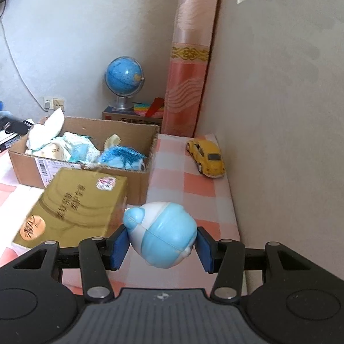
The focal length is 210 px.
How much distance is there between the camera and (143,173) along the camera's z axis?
0.270 m

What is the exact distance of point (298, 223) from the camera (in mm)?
169

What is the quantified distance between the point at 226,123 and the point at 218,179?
0.483 ft

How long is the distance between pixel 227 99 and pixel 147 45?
841 mm

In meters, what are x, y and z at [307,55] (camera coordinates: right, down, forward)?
(0.141, -0.121, 0.166)

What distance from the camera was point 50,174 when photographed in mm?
279

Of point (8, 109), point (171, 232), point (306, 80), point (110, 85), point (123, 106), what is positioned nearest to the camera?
point (171, 232)

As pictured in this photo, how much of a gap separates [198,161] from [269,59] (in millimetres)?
225

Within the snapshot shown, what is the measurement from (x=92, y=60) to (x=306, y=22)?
4.067 ft

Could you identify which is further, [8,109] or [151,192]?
[8,109]

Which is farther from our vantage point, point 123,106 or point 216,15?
point 123,106

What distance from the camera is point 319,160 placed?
0.152 metres

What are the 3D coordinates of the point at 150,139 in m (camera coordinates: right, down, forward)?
(-0.038, -0.059, 0.384)

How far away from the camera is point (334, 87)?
131mm

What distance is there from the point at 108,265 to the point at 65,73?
1.399 metres

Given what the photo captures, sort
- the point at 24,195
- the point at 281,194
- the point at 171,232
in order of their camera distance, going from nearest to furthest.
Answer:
the point at 171,232 < the point at 281,194 < the point at 24,195

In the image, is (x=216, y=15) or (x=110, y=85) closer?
(x=216, y=15)

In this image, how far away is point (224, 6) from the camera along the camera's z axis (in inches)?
22.12

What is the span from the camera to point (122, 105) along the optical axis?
1128 mm

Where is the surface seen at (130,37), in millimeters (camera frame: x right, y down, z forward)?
(-224, -768, 1032)

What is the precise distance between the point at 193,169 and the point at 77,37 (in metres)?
1.167

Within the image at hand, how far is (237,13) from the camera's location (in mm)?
418

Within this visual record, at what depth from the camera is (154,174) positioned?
1.224ft
